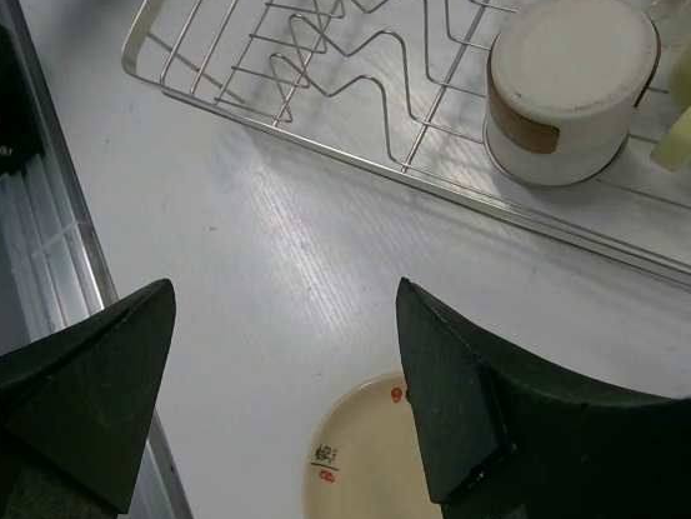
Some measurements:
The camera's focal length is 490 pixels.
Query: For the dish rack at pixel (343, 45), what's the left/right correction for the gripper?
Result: 3.6 centimetres to the right to line up with the dish rack at pixel (343, 45).
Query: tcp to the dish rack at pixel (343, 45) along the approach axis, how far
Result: About 28.0 centimetres, forward only.
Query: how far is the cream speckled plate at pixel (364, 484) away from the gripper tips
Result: Distance is 21.8 centimetres.
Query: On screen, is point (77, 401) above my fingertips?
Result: No.
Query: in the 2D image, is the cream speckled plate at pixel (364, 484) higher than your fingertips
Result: No.
